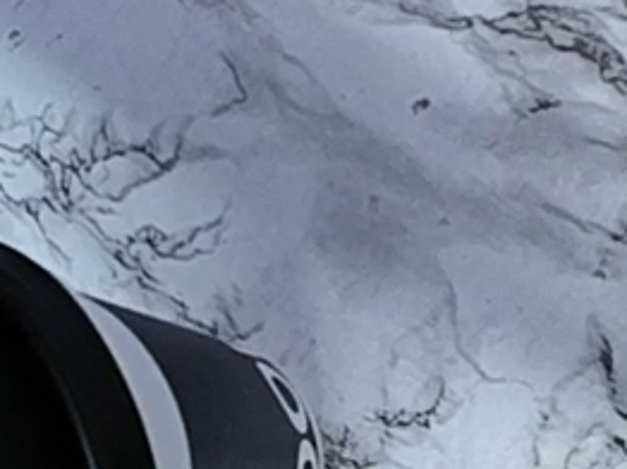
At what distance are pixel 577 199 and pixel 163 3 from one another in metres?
0.137

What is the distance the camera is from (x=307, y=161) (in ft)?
0.728

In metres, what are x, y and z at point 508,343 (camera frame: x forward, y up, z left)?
(0.197, -0.026, -0.048)

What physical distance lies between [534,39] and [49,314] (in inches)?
5.92

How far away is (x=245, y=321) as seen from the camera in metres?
0.221

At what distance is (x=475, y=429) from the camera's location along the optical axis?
19.6 centimetres

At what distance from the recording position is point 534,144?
20.2 centimetres

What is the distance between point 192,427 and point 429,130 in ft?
0.384

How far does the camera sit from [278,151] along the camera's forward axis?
225 millimetres

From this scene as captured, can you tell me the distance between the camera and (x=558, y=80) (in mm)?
202

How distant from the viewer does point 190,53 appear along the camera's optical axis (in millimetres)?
240

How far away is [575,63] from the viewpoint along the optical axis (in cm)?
20.1

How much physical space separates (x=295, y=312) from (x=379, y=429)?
3.8 centimetres

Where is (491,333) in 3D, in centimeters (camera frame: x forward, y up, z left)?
(19.9, -2.4, -4.4)

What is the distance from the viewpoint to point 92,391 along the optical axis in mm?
100

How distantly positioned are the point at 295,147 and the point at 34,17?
0.361ft

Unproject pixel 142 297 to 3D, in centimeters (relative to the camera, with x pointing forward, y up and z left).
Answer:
(23.3, -1.8, 4.9)

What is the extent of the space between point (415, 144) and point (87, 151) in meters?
0.102
